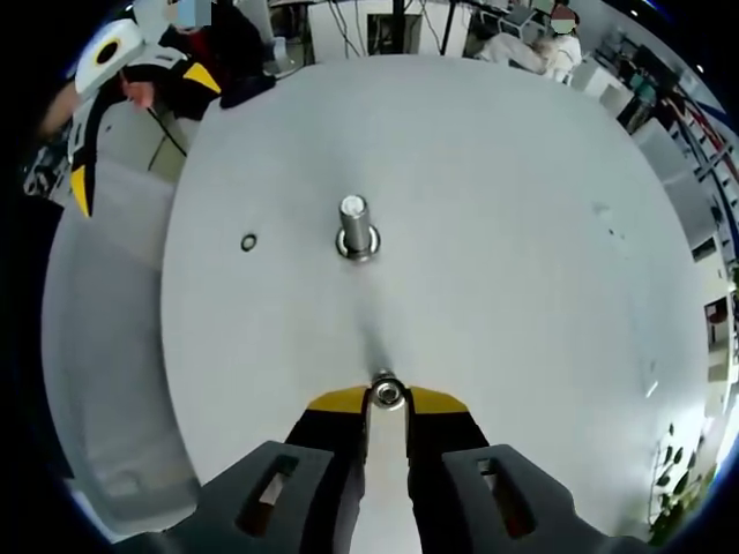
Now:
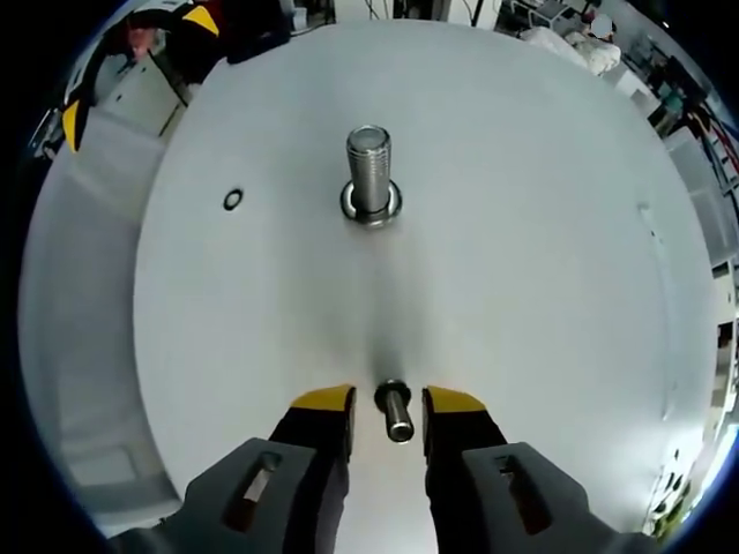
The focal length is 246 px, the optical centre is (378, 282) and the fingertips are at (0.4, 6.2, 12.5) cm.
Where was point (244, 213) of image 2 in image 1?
[258, 254]
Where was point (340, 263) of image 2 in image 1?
[338, 291]
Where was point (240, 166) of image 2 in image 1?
[249, 213]
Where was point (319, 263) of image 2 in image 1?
[322, 291]
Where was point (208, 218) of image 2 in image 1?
[226, 260]
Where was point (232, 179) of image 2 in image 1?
[244, 224]
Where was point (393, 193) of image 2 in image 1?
[373, 234]
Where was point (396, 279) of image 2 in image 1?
[381, 300]
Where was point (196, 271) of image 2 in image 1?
[221, 303]
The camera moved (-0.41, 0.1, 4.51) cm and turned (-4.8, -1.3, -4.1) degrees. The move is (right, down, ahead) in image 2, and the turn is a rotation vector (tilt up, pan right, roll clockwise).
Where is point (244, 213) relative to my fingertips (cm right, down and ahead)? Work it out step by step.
In image 1: (258, 254)
Lens distortion: too large to triangulate
Depth by eye ≈ 15.4 cm
Right of the camera ≈ -9.6 cm
Down from the camera ≈ -5.0 cm
From the fingertips = (right, down, depth) − fingertips = (-9.6, -5.0, 15.4) − (0.4, 6.2, 12.5) = (-10.0, -11.2, 2.9) cm
Between the fingers? no
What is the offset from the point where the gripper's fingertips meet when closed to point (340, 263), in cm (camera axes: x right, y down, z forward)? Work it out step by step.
In image 1: (338, 291)
Lens distortion: small
Corrected for the turn = (338, 291) rotated by (4.8, 1.3, 4.1) degrees = (344, 268)
Parallax in y = 268 − 263 = 5 px, too small to triangulate
Depth by eye ≈ 14.4 cm
Right of the camera = (x − centre x) × depth ÷ focal length = (340 − 378) × 14.4 ÷ 246 = -2.2 cm
Down from the camera = (y − centre y) × depth ÷ focal length = (263 − 282) × 14.4 ÷ 246 = -1.1 cm
From the fingertips = (right, down, depth) − fingertips = (-2.2, -1.1, 14.4) − (0.4, 6.2, 12.5) = (-2.6, -7.3, 1.9) cm
Between the fingers? no
